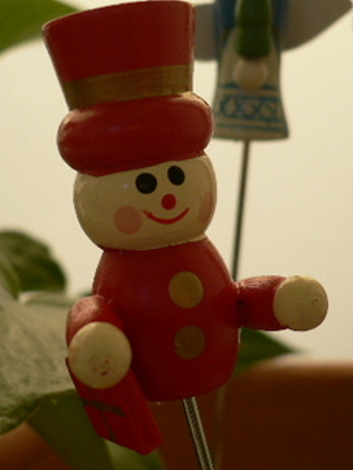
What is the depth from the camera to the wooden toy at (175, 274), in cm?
19.0
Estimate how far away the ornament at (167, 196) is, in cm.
19.0
